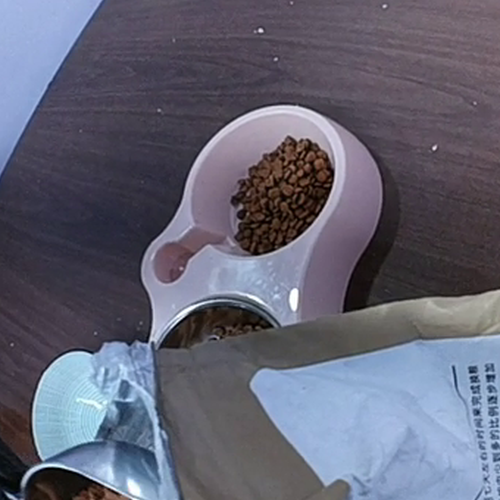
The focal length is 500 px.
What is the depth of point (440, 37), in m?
0.41
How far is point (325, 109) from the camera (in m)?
0.43
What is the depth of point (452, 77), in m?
0.39
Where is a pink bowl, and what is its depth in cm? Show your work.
Position in the image: (194, 263)
Opposite edges: (165, 230), (379, 202)
Span in the image = √((379 − 165)² + (230 − 202)²) = 216 px
Real span ≈ 17.0 cm
Distance = focal length × real span ÷ span in the image = 500 × 17.0 ÷ 216 = 39.4 cm
